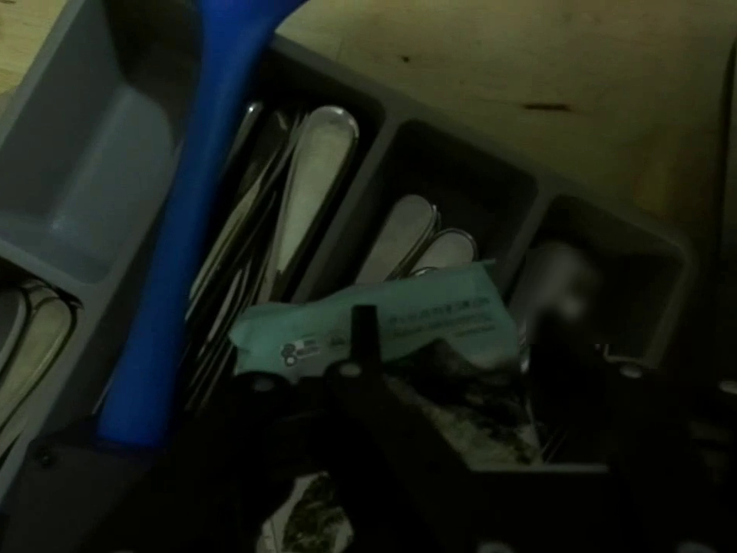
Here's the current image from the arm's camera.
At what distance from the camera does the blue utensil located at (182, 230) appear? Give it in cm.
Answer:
18.7 centimetres
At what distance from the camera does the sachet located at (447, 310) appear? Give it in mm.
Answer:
141 millimetres
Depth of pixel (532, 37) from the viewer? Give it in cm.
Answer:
25.5 centimetres
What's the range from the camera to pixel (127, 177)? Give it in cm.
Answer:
25.0 centimetres
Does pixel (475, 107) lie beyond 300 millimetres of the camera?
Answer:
no
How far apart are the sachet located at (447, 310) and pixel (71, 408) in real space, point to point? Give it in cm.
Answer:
15.2 centimetres
